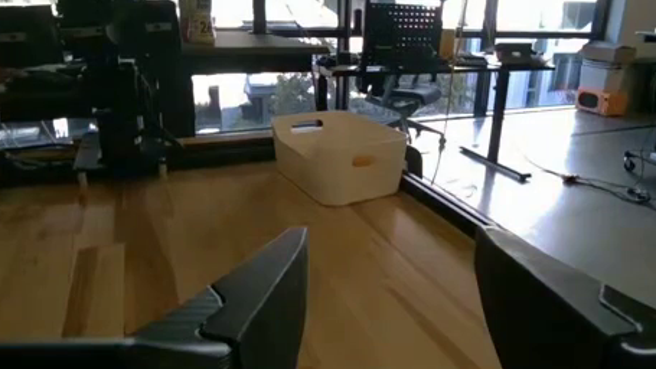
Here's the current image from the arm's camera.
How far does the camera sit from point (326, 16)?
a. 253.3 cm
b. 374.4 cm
b.
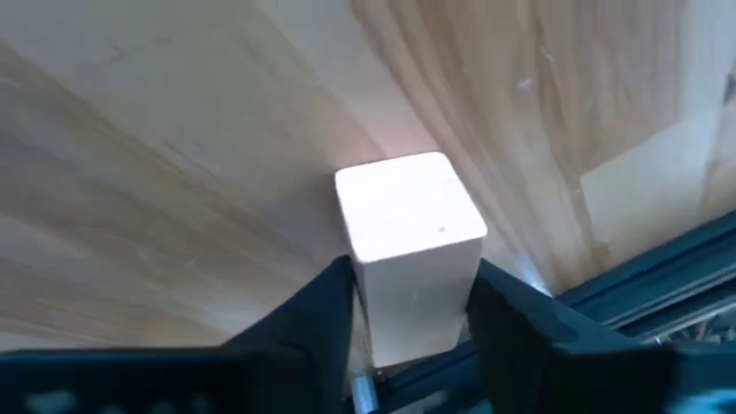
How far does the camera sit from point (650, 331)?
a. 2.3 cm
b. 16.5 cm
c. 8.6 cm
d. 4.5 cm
b.
